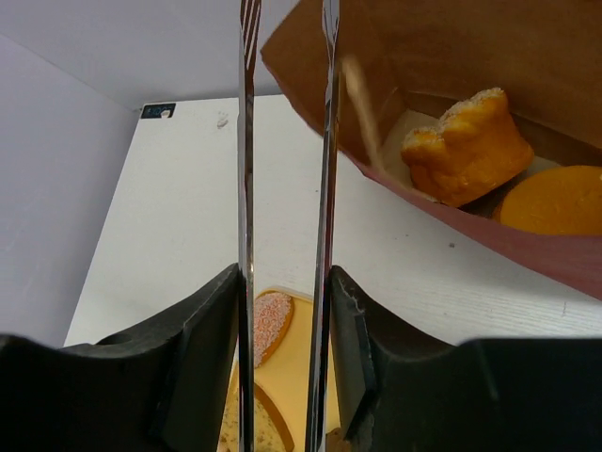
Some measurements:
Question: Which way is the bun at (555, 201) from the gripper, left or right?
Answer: right

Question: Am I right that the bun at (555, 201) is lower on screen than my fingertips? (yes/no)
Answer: no

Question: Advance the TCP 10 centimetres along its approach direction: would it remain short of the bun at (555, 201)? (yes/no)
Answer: yes

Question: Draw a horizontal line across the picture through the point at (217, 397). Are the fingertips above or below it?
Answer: above

